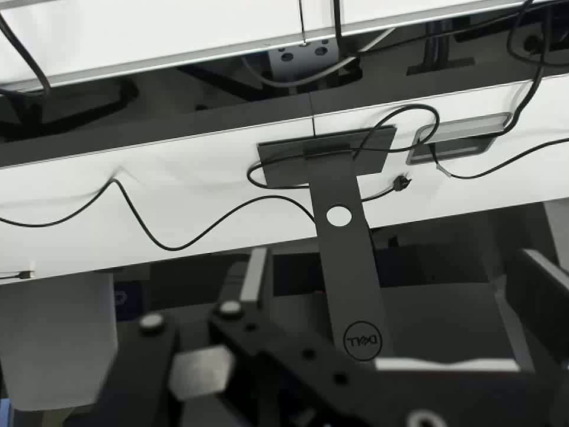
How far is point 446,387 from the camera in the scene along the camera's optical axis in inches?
3.49

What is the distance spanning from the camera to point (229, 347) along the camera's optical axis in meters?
0.108

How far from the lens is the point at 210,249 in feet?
4.079

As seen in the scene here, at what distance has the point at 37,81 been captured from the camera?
0.517 metres

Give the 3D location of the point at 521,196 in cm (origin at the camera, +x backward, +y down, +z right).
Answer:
(-109.4, -4.4, 61.2)

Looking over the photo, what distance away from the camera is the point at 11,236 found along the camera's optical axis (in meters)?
0.960

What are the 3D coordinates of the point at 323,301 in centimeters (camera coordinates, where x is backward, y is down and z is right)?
(-69.0, 14.0, 6.3)

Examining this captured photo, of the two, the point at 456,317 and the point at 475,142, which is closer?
the point at 456,317

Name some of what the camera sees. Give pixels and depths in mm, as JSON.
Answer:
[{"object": "monitor stand", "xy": [344, 255], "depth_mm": 632}]

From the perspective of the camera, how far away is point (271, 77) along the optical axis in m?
0.592

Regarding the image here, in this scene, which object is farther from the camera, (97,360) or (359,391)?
(97,360)

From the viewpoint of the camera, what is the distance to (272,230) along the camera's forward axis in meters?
1.142

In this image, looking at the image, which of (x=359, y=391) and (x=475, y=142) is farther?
(x=475, y=142)

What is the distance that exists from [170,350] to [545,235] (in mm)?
1388

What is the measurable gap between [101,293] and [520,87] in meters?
1.397

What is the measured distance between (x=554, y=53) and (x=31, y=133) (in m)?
0.758

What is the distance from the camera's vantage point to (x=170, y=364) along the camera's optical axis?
95 mm

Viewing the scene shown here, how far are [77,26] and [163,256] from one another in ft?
2.896
